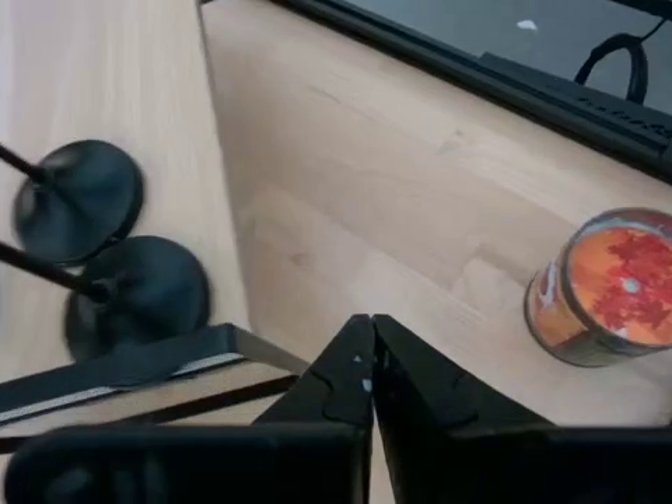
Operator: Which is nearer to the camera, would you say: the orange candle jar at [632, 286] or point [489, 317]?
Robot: orange candle jar at [632, 286]
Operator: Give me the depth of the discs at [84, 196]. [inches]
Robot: 8.4
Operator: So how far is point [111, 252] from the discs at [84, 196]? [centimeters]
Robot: 3.5
